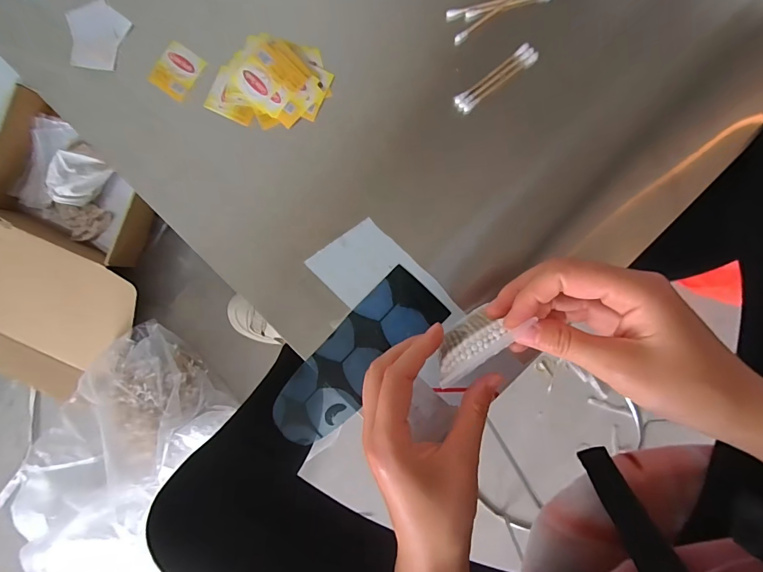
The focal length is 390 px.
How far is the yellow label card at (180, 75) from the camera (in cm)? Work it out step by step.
Edges: (190, 50), (162, 91)
Physical size ≈ 4.5 cm
Size in pixels = √((190 - 162)² + (91 - 50)²) = 50 px
Distance from the camera = focal length × physical size / size in pixels = 390 × 4.5 / 50 = 35.1 cm
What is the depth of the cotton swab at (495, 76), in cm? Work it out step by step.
Edges: (457, 104), (531, 46)
Physical size ≈ 7.7 cm
Size in pixels = √((531 - 457)² + (104 - 46)²) = 94 px
Distance from the camera = focal length × physical size / size in pixels = 390 × 7.7 / 94 = 31.9 cm
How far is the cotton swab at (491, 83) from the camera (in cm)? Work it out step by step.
Edges: (456, 109), (534, 49)
Physical size ≈ 8.1 cm
Size in pixels = √((534 - 456)² + (109 - 49)²) = 98 px
Distance from the camera = focal length × physical size / size in pixels = 390 × 8.1 / 98 = 32.2 cm
